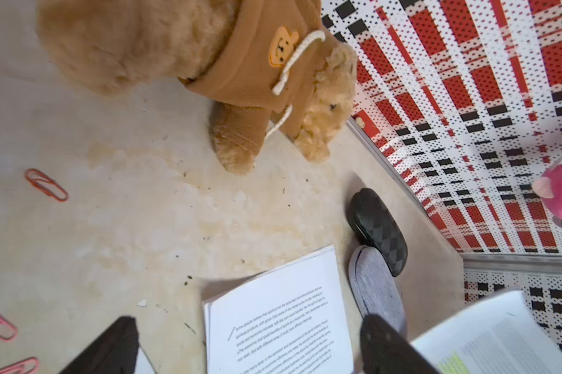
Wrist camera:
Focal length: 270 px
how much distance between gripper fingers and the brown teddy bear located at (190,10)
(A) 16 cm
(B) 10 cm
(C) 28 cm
A

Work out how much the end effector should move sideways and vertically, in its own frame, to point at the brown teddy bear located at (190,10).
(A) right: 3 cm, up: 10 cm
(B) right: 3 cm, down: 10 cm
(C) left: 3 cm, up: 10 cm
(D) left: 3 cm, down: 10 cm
C

